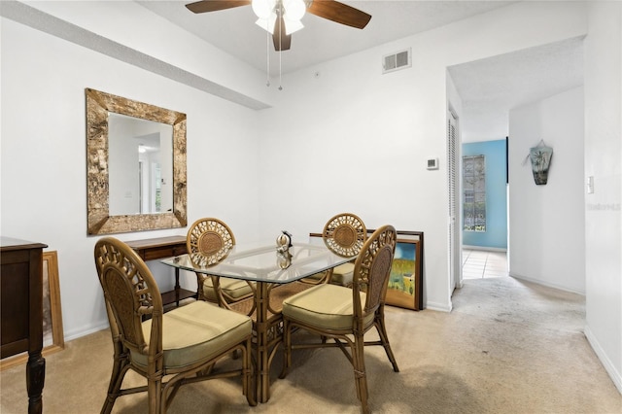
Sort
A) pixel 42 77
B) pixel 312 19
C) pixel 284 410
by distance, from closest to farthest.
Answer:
pixel 284 410, pixel 42 77, pixel 312 19

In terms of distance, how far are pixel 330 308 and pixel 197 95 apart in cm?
302

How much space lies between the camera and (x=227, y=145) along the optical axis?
13.0ft

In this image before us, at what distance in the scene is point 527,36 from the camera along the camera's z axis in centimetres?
264

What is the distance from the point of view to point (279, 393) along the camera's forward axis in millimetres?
1771

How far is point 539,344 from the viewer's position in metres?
2.36

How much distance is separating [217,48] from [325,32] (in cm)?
127

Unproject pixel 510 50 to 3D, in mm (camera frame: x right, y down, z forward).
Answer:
(1818, -1429, 2719)

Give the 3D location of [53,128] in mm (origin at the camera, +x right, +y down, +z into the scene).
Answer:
(-2061, -627, 2395)

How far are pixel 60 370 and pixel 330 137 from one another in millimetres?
3290

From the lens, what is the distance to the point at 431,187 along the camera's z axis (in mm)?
3113

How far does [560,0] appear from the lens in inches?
98.9

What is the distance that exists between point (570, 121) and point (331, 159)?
2998 millimetres

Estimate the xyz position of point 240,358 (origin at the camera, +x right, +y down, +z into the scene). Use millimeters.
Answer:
(-509, 1092, 2158)

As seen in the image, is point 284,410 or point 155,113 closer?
point 284,410

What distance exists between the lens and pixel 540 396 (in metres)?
1.73

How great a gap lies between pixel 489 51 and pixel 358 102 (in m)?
1.36

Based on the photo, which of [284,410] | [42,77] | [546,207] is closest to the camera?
[284,410]

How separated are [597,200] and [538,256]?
233cm

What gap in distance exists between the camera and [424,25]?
3.01 m

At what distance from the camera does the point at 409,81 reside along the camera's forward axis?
322 centimetres

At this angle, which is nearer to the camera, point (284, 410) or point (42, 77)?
point (284, 410)
